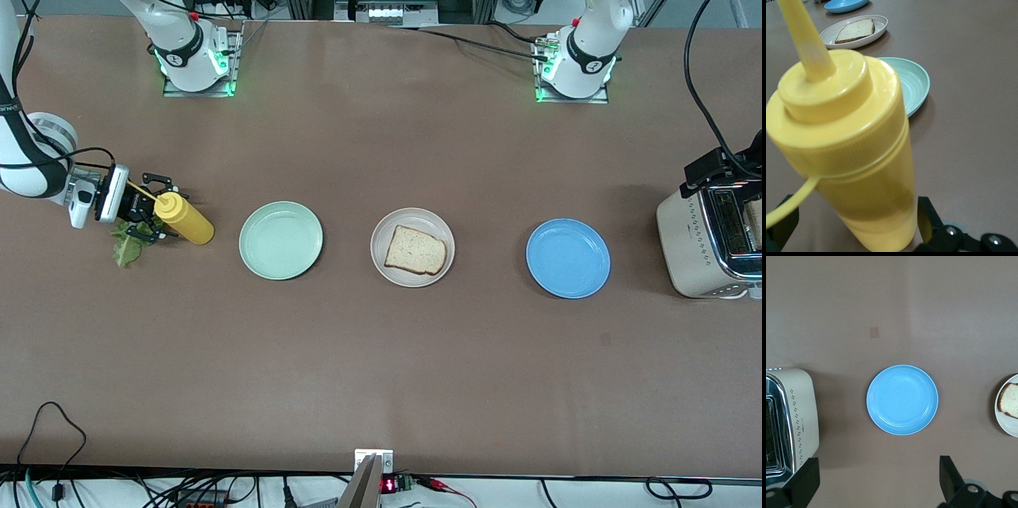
Q1. does the gripper need to shift left to line up with the mint green plate seen at <914, 83>
(A) No
(B) Yes
A1. A

Q2. Could you estimate how far the yellow squeeze bottle seen at <851, 146> is from the fingertips of the gripper?
(A) 6.5 in
(B) 10.1 in
(C) 4.2 in
A2. C

Q3. How much up or down, in end-effector terms, separates the jaws' aim from the mint green plate seen at <914, 83>?
(A) 4.4 in down
(B) 4.4 in up
A3. B

